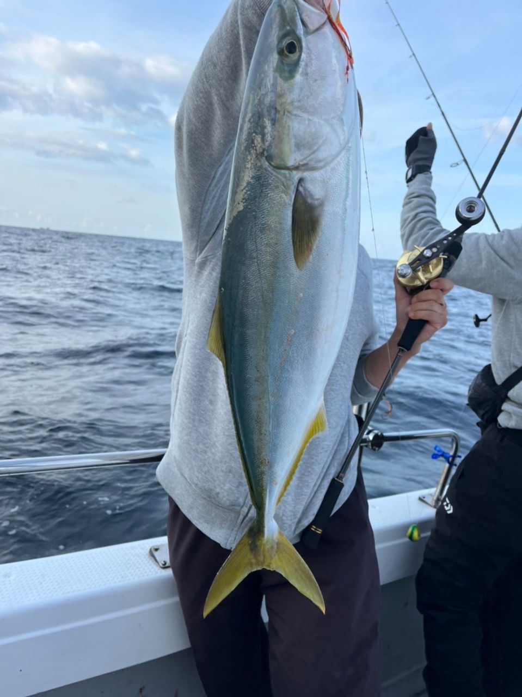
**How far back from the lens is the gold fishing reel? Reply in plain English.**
The camera is separated from the gold fishing reel by 1054 mm.

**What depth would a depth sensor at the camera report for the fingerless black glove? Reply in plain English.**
From the lens, the fingerless black glove is about 1488 mm away.

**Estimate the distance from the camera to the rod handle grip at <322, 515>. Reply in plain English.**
The depth at the rod handle grip at <322, 515> is 1023 mm.

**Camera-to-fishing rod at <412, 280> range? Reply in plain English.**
The depth of the fishing rod at <412, 280> is 1057 mm.

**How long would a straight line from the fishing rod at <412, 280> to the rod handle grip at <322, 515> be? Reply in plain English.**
The fishing rod at <412, 280> and the rod handle grip at <322, 515> are 346 mm apart.

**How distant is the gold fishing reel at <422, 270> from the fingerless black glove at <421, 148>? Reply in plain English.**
Between the fingerless black glove at <421, 148> and the gold fishing reel at <422, 270>, the distance is 525 mm.

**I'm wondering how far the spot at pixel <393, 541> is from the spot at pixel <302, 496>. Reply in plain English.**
As the crow flies, the spot at pixel <302, 496> to the spot at pixel <393, 541> is 432 mm.

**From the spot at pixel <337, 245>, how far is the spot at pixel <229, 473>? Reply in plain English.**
The segment joining the spot at pixel <337, 245> and the spot at pixel <229, 473> has a length of 355 mm.

